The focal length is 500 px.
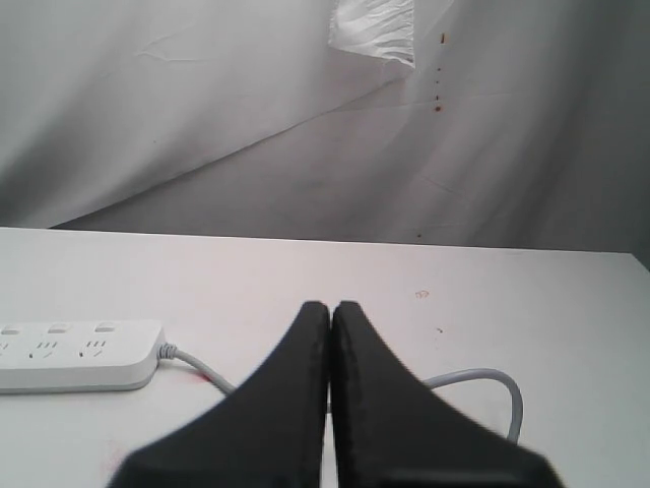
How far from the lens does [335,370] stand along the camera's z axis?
0.100m

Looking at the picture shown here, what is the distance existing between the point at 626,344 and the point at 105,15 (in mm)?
896

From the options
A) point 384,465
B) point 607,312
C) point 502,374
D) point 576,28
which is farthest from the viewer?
point 576,28

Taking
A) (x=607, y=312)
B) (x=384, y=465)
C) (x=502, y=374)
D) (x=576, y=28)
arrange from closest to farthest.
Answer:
(x=384, y=465)
(x=502, y=374)
(x=607, y=312)
(x=576, y=28)

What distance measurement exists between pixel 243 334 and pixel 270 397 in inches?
17.61

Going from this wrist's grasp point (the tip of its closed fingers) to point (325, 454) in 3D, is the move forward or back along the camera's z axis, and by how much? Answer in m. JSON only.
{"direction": "forward", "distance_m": 0.257}

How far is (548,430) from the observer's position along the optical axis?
1.305 ft

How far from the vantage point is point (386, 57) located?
0.786 meters

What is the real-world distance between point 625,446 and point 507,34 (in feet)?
2.154

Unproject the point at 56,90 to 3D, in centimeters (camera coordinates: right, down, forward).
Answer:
(-48.6, -23.9, 91.7)

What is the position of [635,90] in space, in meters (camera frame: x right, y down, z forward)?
(0.522, -0.221, 0.847)

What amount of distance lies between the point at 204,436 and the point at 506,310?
537 millimetres

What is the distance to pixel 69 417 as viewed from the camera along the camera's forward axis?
0.403m

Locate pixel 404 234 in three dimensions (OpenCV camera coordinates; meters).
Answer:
(0.158, 0.022, 0.982)

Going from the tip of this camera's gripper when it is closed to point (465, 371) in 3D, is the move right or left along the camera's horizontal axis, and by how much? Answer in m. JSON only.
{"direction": "right", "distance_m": 0.121}

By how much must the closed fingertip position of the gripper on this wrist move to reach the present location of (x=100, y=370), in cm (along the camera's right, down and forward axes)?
(-18.4, 8.7, 29.2)

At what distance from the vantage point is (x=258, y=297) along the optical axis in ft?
1.869

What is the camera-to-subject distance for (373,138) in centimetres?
91.2

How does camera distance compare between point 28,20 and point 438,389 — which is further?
point 28,20

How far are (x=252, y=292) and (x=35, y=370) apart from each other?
232 mm

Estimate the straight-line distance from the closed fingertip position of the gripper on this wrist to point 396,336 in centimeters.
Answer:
39.8

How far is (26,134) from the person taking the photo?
3.132 feet

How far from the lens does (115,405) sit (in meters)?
0.417

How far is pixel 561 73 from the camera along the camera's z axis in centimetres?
84.4

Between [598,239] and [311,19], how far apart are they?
2.188 ft

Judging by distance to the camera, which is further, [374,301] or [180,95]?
[180,95]

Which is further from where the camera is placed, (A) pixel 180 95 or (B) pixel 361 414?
(A) pixel 180 95
